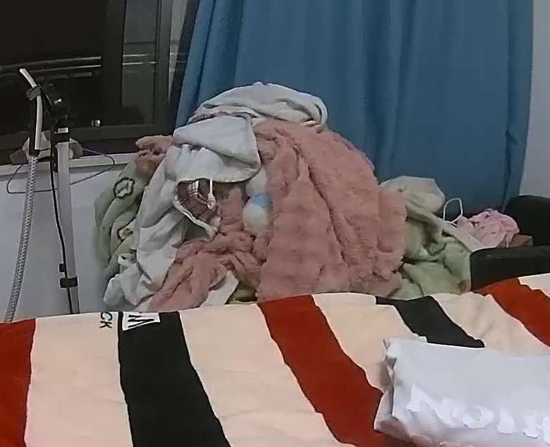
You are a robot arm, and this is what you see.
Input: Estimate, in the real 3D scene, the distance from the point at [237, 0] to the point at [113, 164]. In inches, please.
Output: The distance is about 28.8 in.
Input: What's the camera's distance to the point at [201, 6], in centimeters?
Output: Looks like 174.9 cm.
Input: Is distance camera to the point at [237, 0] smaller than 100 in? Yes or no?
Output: yes
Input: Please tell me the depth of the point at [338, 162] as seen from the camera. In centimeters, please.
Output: It's roughly 151.6 cm from the lens.
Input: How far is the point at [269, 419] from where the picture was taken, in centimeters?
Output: The point at [269, 419] sits about 55.3 cm away.
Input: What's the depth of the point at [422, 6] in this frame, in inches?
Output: It's roughly 78.6 in from the lens.
